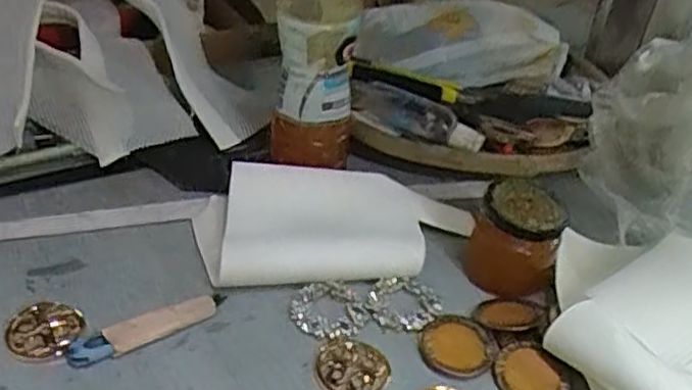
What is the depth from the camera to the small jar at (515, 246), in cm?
49.4
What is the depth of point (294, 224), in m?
0.514
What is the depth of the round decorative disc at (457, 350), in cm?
45.2
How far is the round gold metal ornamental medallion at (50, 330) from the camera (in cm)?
44.0
